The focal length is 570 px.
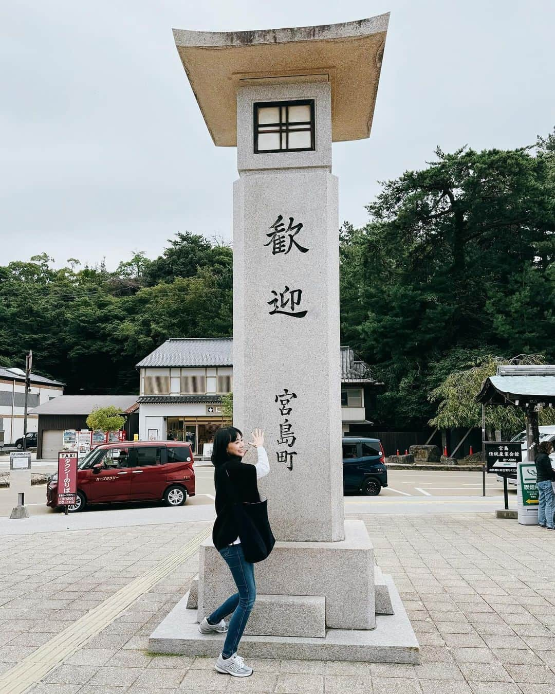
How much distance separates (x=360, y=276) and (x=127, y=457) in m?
26.1

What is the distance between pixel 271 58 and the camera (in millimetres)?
5250

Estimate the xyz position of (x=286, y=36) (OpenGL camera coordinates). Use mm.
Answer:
(80, 2752, -5043)

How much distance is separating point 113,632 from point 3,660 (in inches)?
35.6

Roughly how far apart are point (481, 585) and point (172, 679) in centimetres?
405

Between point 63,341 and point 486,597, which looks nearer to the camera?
point 486,597

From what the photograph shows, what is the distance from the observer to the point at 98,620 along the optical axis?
17.2 feet

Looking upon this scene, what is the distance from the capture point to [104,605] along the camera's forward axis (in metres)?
5.72

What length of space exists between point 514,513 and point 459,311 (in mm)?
23043

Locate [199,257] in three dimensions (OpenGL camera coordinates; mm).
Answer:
(-7545, 8584, -54812)

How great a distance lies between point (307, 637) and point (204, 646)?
80 cm

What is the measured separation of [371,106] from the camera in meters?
5.90

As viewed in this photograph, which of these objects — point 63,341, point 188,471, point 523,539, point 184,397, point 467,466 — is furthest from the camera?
point 63,341

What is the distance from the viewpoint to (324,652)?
4.26m

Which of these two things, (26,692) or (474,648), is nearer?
(26,692)

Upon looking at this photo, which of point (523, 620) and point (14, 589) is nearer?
point (523, 620)

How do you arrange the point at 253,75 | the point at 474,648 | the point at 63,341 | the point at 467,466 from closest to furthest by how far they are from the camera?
the point at 474,648 → the point at 253,75 → the point at 467,466 → the point at 63,341

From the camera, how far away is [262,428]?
500cm

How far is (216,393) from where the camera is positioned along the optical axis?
118 feet

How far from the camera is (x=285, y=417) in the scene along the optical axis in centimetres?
500

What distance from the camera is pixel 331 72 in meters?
5.41

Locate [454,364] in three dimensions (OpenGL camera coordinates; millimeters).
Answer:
(9684, -973, -31234)

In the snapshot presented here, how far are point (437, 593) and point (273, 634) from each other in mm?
2538
